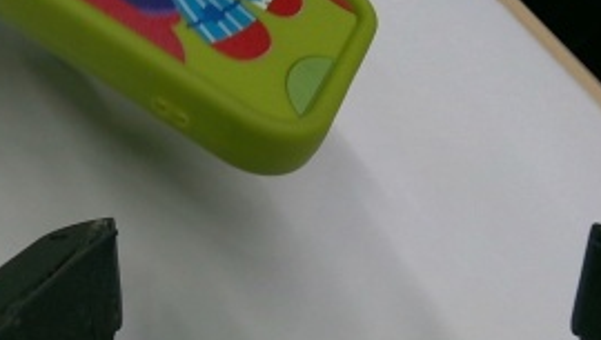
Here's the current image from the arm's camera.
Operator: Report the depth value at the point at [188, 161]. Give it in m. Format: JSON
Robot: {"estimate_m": 0.163}
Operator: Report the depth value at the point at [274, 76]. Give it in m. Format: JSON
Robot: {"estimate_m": 0.103}
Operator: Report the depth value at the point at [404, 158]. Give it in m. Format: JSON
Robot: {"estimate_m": 0.213}
